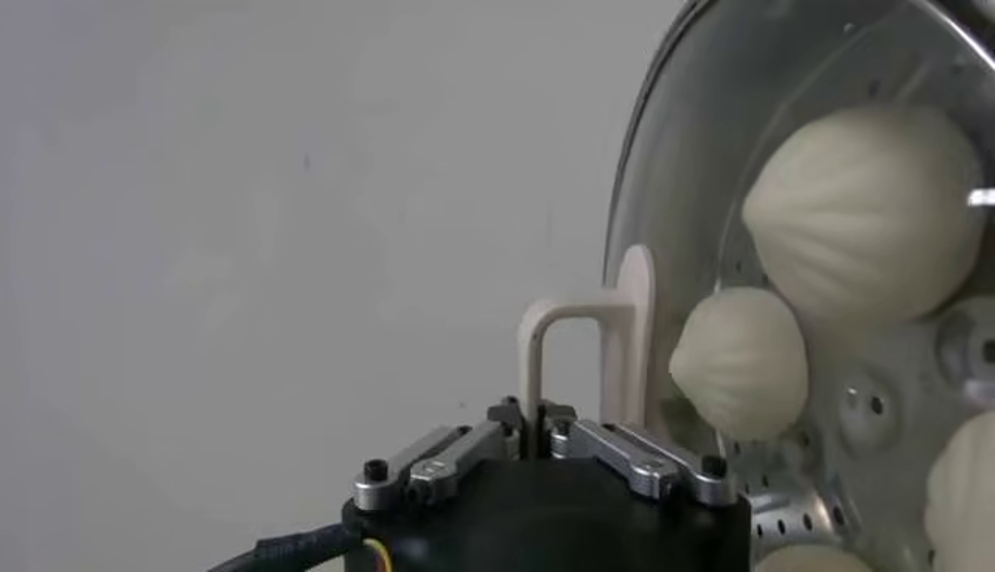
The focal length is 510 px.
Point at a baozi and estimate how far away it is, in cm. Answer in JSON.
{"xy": [866, 210], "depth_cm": 15.8}
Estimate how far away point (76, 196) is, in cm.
46.3
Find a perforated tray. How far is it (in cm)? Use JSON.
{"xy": [871, 412], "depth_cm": 20.6}
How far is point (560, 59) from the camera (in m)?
0.465
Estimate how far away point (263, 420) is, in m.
0.499
